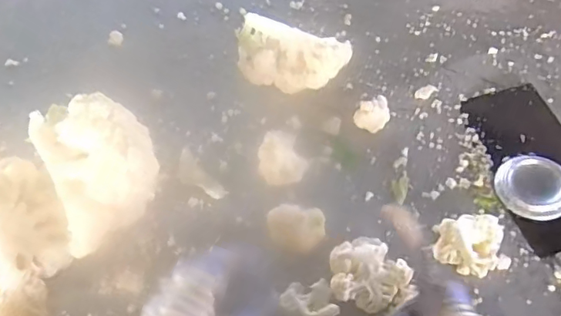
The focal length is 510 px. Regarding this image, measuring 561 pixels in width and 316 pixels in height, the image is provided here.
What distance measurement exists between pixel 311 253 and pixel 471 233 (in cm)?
12.7

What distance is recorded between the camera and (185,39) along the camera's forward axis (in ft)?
1.961

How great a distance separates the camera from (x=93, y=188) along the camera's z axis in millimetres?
394

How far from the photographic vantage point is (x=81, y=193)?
15.66 inches

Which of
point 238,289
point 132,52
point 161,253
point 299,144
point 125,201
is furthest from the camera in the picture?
point 132,52

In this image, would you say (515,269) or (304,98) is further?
(304,98)

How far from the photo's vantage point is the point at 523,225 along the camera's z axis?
42.7 cm

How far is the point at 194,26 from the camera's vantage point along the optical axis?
1.997ft

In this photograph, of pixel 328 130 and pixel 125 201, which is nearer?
pixel 125 201

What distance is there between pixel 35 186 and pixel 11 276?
0.074 m

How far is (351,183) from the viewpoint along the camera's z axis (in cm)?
46.6

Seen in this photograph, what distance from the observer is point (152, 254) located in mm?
437

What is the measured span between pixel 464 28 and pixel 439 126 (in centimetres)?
14.6

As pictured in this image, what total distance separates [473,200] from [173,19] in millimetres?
400

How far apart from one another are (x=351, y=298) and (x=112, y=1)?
47.3 centimetres

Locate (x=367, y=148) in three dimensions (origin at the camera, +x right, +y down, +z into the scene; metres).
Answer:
(0.083, -0.009, 0.487)

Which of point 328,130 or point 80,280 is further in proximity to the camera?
point 328,130

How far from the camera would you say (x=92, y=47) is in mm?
598

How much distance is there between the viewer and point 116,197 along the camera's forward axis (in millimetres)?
392

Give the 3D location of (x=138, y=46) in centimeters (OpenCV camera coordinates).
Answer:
(-16.6, -13.0, 59.6)

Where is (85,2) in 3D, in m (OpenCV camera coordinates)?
(-0.245, -0.195, 0.639)

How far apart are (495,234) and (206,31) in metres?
0.387

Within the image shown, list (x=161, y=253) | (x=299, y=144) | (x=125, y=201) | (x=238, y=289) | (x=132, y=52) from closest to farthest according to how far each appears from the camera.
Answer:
1. (x=238, y=289)
2. (x=125, y=201)
3. (x=161, y=253)
4. (x=299, y=144)
5. (x=132, y=52)
